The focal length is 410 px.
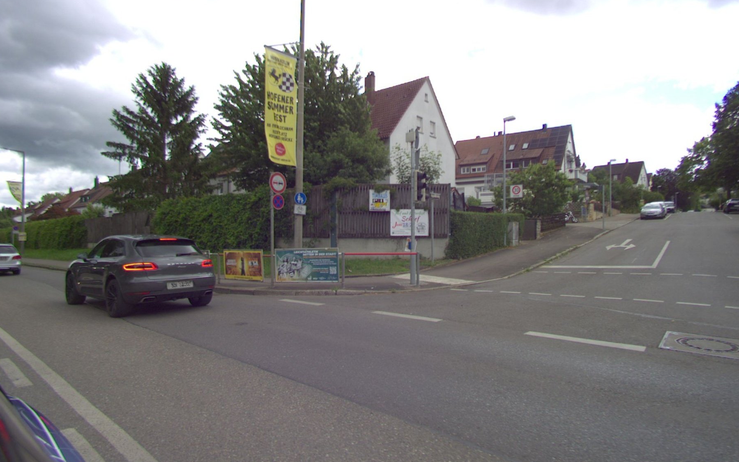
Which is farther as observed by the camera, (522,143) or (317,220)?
(522,143)

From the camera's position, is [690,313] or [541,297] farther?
[541,297]

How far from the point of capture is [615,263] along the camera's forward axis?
44.0ft

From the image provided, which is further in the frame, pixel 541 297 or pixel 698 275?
pixel 698 275

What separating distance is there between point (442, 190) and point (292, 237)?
6.55 m

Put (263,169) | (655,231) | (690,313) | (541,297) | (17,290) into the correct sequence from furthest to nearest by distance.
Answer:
(655,231) > (263,169) > (17,290) > (541,297) > (690,313)

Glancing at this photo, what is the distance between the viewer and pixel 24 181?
44133mm

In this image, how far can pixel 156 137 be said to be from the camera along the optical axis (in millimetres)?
31303

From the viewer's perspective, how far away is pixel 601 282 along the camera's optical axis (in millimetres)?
10192

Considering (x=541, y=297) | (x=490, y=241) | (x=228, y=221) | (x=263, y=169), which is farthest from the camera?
(x=263, y=169)

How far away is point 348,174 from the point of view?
1930 cm

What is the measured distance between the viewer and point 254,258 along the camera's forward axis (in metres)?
11.9

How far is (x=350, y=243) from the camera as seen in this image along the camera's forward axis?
16080mm

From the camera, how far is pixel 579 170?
158 feet

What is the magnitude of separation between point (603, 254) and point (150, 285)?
1586 centimetres

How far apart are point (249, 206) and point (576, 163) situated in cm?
4221

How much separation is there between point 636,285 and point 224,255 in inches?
353

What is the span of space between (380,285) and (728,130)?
67.4 meters

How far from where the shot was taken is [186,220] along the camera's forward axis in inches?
874

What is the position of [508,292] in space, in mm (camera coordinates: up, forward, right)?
(-1393, 9507, 3227)

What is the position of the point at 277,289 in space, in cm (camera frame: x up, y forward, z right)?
(-151, 1086, -243)

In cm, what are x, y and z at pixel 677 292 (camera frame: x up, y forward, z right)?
(-122, 843, 636)

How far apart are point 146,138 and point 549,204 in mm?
28060
